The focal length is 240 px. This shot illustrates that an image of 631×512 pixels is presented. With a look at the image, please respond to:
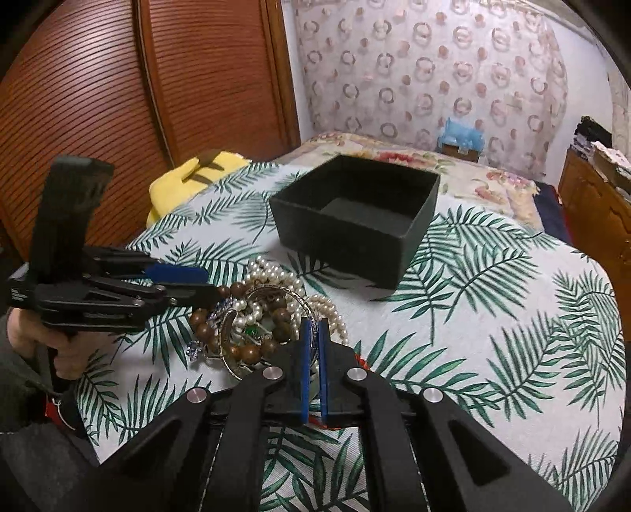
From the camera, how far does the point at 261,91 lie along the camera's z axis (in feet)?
3.240

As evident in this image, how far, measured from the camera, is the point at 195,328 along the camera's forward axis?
0.517ft

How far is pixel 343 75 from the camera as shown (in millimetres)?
1581

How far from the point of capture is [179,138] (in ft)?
2.403

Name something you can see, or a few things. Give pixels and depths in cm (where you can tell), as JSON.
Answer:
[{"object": "wooden slatted door", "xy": [138, 98], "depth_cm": 53.3}, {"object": "silver bangle", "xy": [303, 305]}]

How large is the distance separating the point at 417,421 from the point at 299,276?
16.8cm

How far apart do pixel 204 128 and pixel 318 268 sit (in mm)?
941

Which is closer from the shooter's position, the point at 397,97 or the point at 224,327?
the point at 224,327

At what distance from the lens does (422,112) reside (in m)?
1.520

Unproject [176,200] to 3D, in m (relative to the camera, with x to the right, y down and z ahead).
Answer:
(-0.363, -0.172, 0.552)

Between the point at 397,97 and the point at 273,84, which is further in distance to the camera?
the point at 397,97

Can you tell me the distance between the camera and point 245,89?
2.957 feet

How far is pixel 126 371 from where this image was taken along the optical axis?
0.512ft

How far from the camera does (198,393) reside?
6.5cm

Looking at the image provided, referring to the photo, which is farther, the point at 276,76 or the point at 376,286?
the point at 276,76

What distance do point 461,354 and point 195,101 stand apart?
3.569ft

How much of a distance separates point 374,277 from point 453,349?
3.41 inches

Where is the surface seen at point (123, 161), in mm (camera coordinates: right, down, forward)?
(-668, -366, 594)
